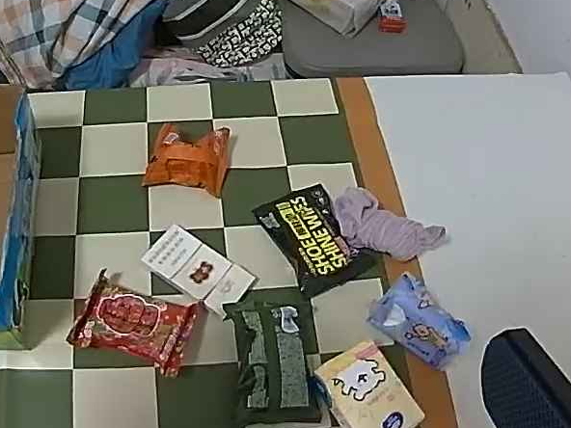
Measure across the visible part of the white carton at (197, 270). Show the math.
Physical size ≈ 10.8 cm
Edges: (154, 242), (239, 298)
Apparent size = √((239 − 154)² + (298 − 242)²) = 102 px
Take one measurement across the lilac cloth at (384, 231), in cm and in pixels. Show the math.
Physical size ≈ 11.7 cm
Edges: (331, 205), (427, 253)
Apparent size = √((427 − 331)² + (253 − 205)²) = 107 px
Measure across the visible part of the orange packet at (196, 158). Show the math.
Physical size ≈ 8.7 cm
Edges: (152, 151), (229, 164)
Apparent size = √((229 − 152)² + (164 − 151)²) = 78 px
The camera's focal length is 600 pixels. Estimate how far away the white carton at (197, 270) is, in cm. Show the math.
Depth = focal length × physical size ÷ apparent size = 600 × 10.8 ÷ 102 = 63.5 cm
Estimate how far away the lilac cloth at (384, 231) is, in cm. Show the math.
Depth = focal length × physical size ÷ apparent size = 600 × 11.7 ÷ 107 = 65.6 cm
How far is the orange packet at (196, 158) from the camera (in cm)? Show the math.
Depth = focal length × physical size ÷ apparent size = 600 × 8.7 ÷ 78 = 66.9 cm
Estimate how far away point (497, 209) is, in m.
0.67
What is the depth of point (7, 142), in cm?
66.0
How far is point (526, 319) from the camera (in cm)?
59.0
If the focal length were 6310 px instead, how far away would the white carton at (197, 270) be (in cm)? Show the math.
Depth = focal length × physical size ÷ apparent size = 6310 × 10.8 ÷ 102 = 668.1 cm
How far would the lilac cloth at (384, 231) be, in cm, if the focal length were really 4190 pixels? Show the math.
Depth = focal length × physical size ÷ apparent size = 4190 × 11.7 ÷ 107 = 458.2 cm
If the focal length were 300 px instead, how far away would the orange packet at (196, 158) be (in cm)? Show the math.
Depth = focal length × physical size ÷ apparent size = 300 × 8.7 ÷ 78 = 33.5 cm
